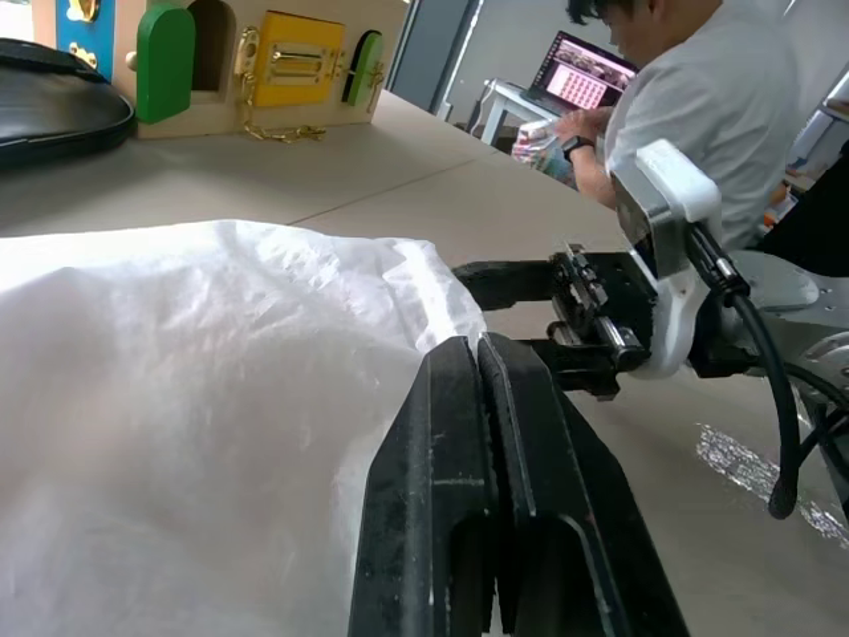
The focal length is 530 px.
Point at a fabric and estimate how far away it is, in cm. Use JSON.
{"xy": [718, 96], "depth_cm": 81.7}
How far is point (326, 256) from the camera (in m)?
0.15
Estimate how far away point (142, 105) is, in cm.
31.9
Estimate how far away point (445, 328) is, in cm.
12.0
